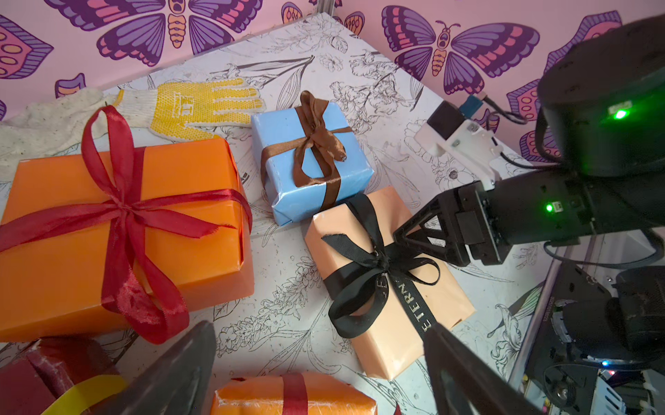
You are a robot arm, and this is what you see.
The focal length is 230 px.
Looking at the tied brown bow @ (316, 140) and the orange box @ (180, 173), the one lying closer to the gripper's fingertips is the orange box.
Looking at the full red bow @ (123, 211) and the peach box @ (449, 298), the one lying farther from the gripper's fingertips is the peach box.
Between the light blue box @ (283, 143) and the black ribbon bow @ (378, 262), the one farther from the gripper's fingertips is the light blue box.
